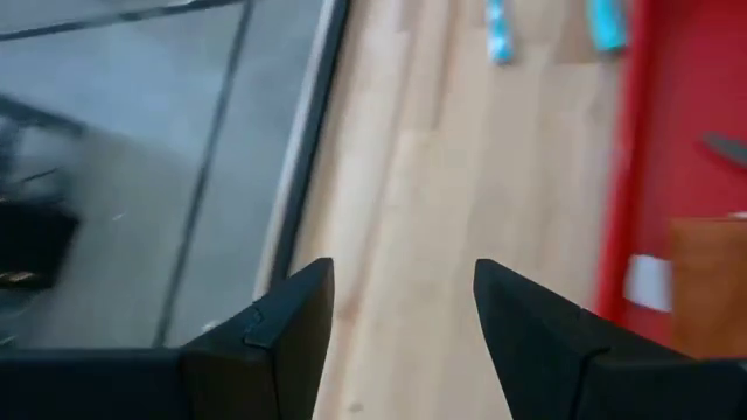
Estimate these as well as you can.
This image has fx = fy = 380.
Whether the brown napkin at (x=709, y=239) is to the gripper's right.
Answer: Yep
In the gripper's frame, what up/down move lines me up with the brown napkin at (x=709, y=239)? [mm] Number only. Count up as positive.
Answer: -48
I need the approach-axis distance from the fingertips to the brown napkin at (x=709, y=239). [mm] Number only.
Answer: 137
